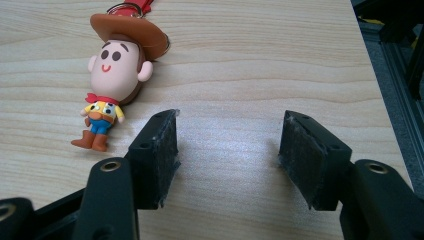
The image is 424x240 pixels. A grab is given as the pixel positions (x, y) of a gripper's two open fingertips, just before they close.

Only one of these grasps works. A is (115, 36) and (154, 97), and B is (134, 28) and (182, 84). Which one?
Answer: A

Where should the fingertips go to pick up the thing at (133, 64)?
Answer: [[83, 72], [174, 73]]

